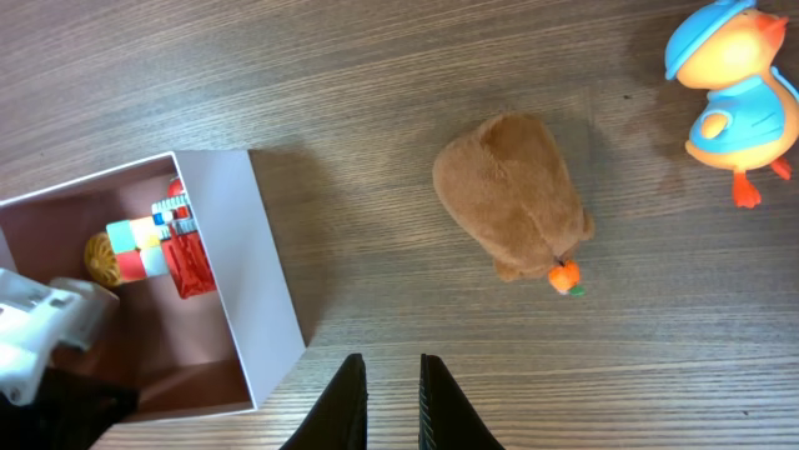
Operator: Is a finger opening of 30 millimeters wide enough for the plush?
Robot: no
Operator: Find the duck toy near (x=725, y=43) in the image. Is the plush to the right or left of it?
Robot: left
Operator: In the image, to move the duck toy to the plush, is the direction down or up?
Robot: down
